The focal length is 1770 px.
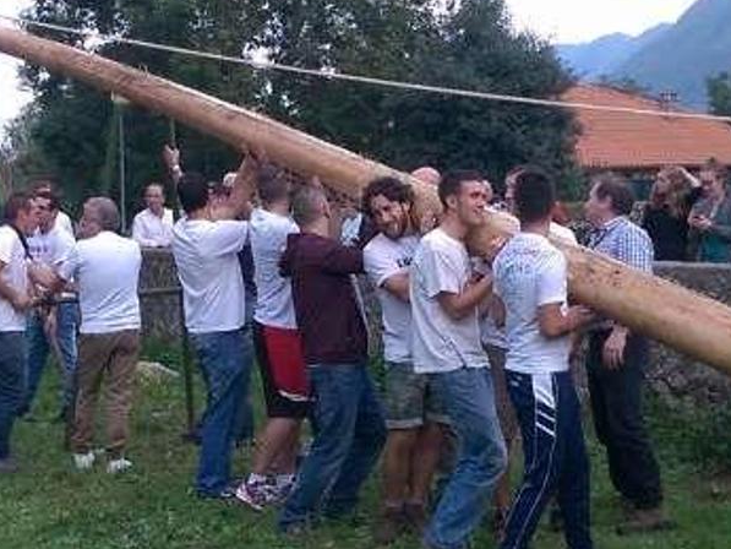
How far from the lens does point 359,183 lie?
8.41 m

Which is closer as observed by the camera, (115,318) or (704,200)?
(115,318)

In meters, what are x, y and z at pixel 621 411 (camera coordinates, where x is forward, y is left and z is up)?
(8.34, -1.20, -0.64)

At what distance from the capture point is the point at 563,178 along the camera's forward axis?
3146cm

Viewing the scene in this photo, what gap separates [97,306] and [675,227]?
3886 millimetres

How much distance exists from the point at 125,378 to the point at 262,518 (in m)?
1.90

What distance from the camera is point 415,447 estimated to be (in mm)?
8194

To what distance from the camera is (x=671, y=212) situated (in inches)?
454

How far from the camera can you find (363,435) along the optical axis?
848 centimetres

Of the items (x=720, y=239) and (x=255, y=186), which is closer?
(x=255, y=186)

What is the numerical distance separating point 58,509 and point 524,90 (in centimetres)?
2311

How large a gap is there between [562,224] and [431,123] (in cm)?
2194

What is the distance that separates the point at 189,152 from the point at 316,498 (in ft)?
73.6

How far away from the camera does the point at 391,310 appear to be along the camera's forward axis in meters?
8.10

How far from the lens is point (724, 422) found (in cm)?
952

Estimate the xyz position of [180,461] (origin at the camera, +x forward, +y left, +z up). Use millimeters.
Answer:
(10300, 1077, -1088)

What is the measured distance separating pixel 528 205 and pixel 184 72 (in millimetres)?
23937

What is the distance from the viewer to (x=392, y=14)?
1260 inches

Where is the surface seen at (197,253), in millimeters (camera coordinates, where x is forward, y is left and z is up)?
(9224, 876, 112)

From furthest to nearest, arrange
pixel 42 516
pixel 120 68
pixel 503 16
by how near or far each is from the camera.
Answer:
pixel 503 16
pixel 120 68
pixel 42 516

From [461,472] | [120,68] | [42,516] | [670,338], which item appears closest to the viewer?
[670,338]

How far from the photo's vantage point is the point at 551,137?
3091 cm

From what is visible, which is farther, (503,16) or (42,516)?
(503,16)
